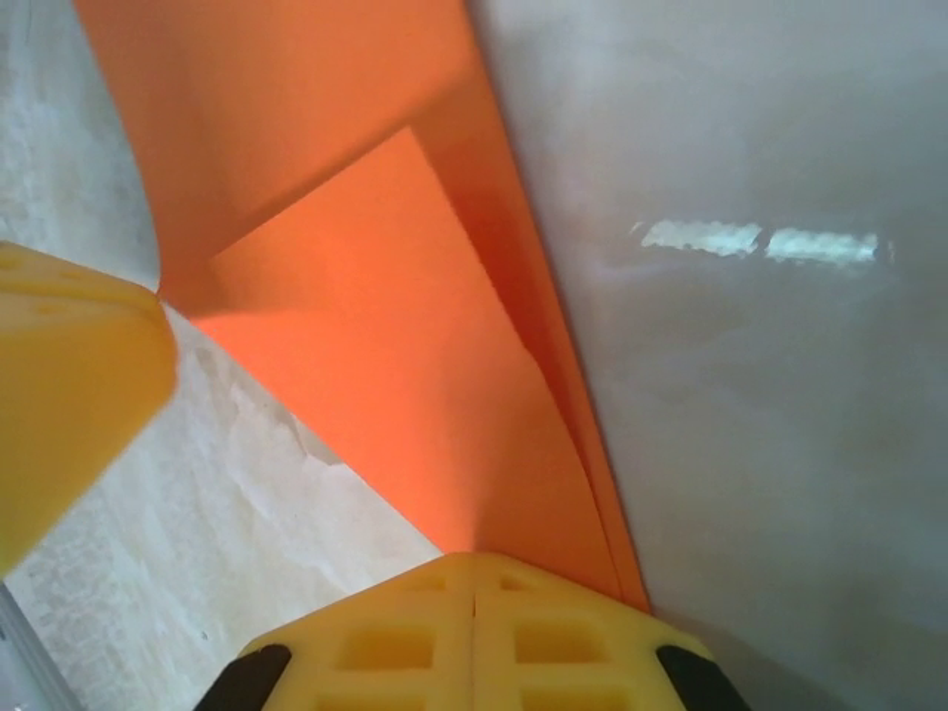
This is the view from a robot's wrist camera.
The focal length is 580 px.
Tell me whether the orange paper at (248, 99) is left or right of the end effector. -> Left.
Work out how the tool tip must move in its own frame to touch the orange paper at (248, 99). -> 4.0 cm to the left, 7.0 cm up and 4.3 cm forward.
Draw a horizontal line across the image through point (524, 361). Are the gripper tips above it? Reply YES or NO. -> NO.
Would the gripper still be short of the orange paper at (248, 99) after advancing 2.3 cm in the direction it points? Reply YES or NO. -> YES.
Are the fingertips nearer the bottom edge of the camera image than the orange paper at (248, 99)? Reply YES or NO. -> YES.
